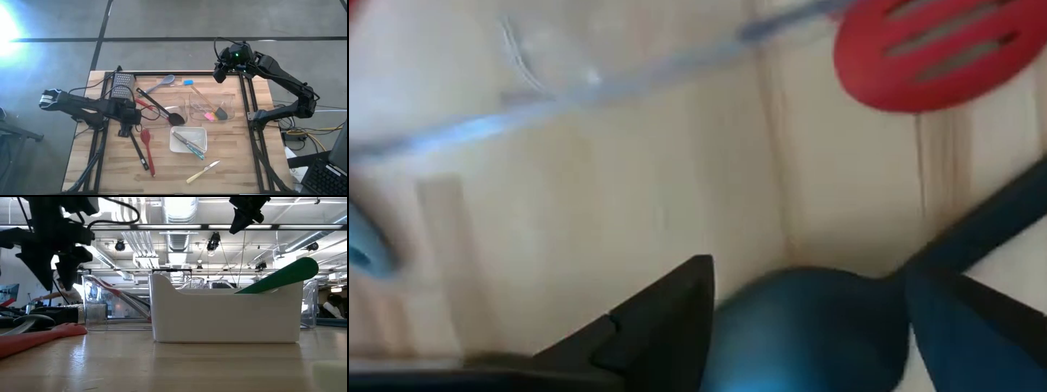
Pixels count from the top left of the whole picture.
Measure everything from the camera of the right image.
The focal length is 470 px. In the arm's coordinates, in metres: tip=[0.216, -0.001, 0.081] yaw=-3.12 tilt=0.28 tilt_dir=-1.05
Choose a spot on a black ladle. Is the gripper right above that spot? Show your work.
Black ladle: at (799, 354)
Spot straight below the gripper: (822, 220)
Gap right in the picture ≈ -0.008 m
Gap up in the picture ≈ -0.048 m
Picture right, in the arm's axes = (cos(yaw), sin(yaw)) = (cos(-3.12), sin(-3.12)) = (-1.000, -0.022)
Picture up, in the arm's axes = (-sin(yaw), cos(yaw)) = (0.022, -1.000)
Move = gap right × picture right + gap up × picture up = -0.008 × (-1.000, -0.022) + (-0.048) × (0.022, -1.000) = (0.007, 0.048) m
New position = tip + move = (0.216, -0.001) + (0.007, 0.048) = (0.223, 0.047) m
Distance to move = √(0.007² + 0.048²) = 0.049 m
Lined up (within 0.02 m)? 0.049 ≥ 0.02, so no
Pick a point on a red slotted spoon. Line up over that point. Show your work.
Red slotted spoon: at (955, 37)
Spot straight below the gripper: (822, 220)
Gap right in the picture ≈ 0.045 m
Gap up in the picture ≈ 0.068 m
Picture right, in the arm's axes = (cos(yaw), sin(yaw)) = (cos(-3.12), sin(-3.12)) = (-1.000, -0.022)
Picture up, in the arm's axes = (-sin(yaw), cos(yaw)) = (0.022, -1.000)
Move = gap right × picture right + gap up × picture up = 0.045 × (-1.000, -0.022) + 0.068 × (0.022, -1.000) = (-0.044, -0.069) m
New position = tip + move = (0.216, -0.001) + (-0.044, -0.069) = (0.172, -0.070) m
Distance to move = √((-0.044)² + (-0.069)²) = 0.082 m
Lined up before moving (within 0.02 m)? 0.082 ≥ 0.02, so no
